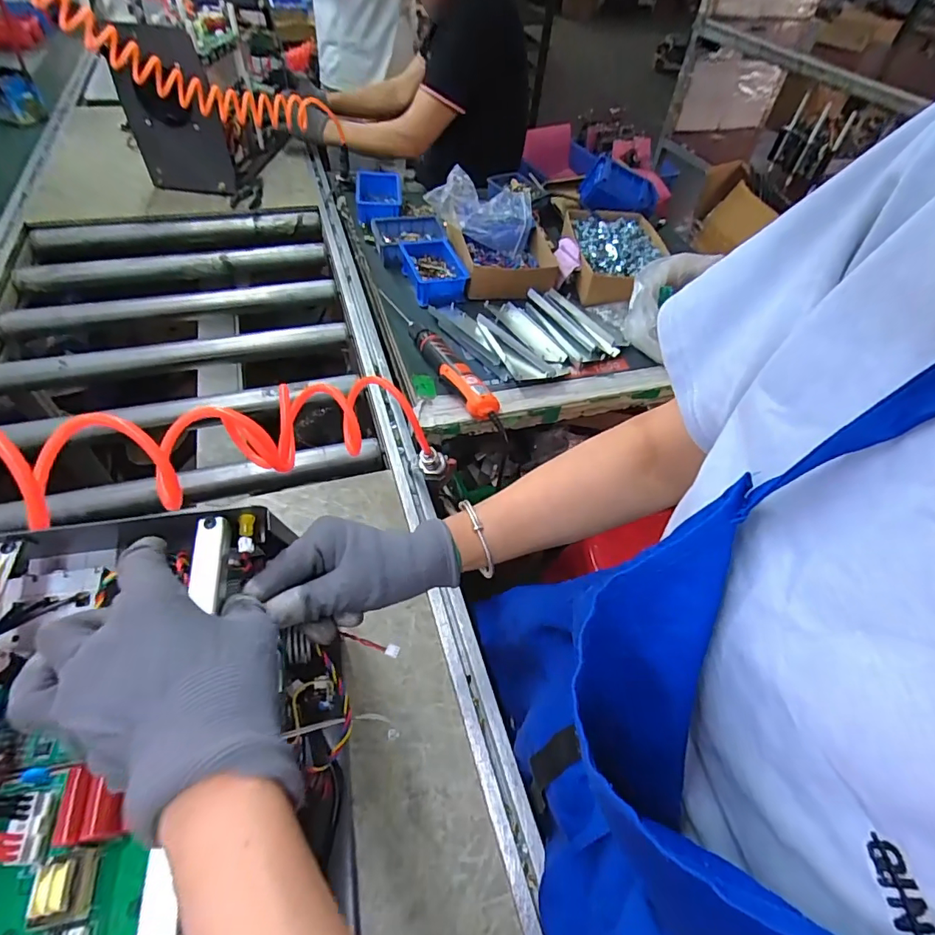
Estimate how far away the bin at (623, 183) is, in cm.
108.6
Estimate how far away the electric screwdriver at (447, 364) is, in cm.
83.5
